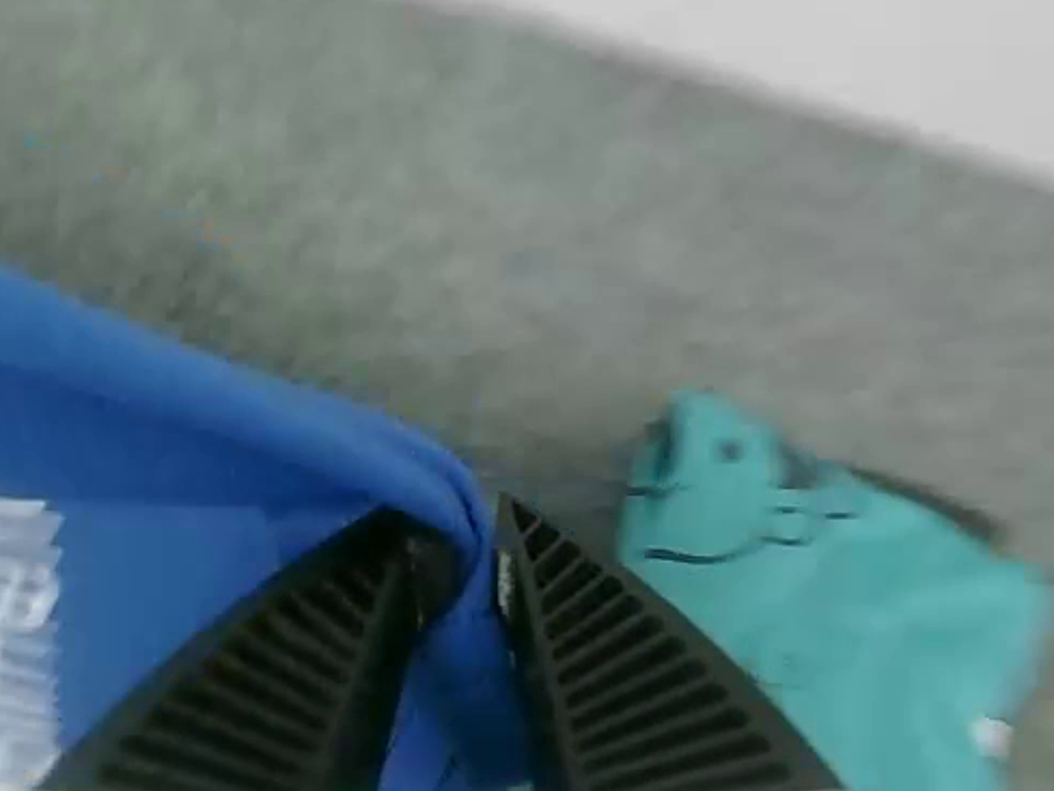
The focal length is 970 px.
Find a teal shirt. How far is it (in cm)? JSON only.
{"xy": [813, 604], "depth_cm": 33.4}
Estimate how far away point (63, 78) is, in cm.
39.2
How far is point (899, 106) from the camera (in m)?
0.524
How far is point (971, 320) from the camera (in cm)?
48.4
